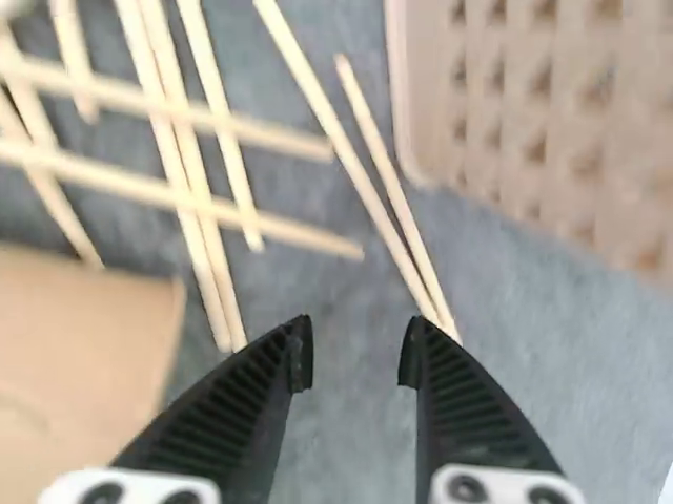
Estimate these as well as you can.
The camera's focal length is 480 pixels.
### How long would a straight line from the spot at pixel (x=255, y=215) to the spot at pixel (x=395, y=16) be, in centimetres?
Approximately 8.2 centimetres

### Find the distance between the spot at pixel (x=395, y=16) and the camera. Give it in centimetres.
Approximately 15.8 centimetres

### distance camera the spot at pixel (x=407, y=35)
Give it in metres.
Approximately 0.156 metres

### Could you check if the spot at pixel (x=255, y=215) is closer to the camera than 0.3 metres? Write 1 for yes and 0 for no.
1

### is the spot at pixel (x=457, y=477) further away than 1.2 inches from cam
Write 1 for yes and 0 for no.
1

